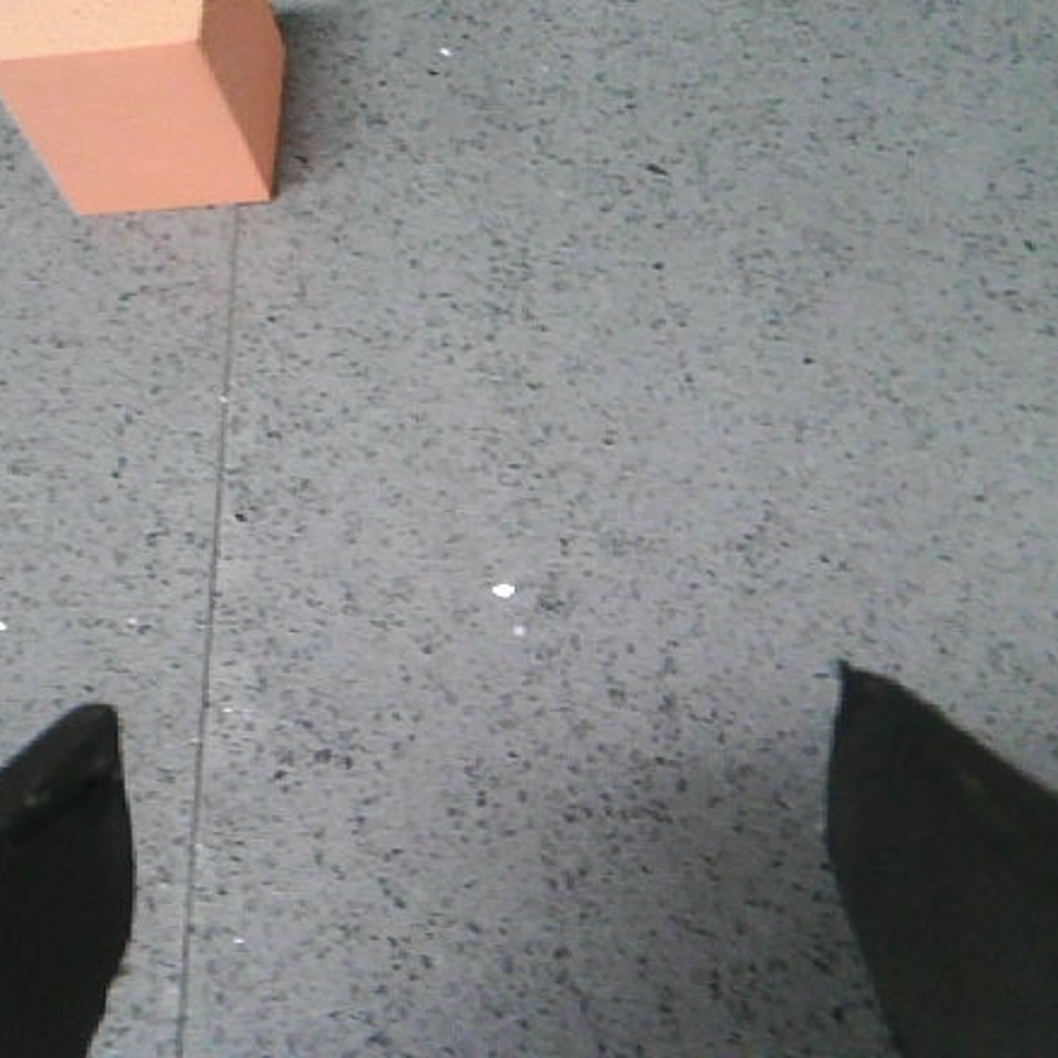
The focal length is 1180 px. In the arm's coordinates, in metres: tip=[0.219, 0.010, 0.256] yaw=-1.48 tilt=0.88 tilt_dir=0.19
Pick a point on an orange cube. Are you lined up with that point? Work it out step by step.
Orange cube: pixel (131, 49)
Where the gripper would land if lowered straight down: (573, 960)
Error right in the image ~ -0.096 m
Error up in the image ~ 0.208 m
Image right, in the arm's axes = (cos(yaw), sin(yaw)) = (cos(-1.48), sin(-1.48)) = (0.091, -0.996)
Image up, in the arm's axes = (-sin(yaw), cos(yaw)) = (0.996, 0.091)
Move = error right * image right + error up * image up = -0.096 * (0.091, -0.996) + 0.208 * (0.996, 0.091) = (0.198, 0.115) m
Goal = tip + move = (0.219, 0.010) + (0.198, 0.115) = (0.417, 0.125) m
Distance to move = sqrt(0.198**2 + 0.115**2) = 0.229 m
Lined up (within 0.02 m)? 0.229 >= 0.02, so no
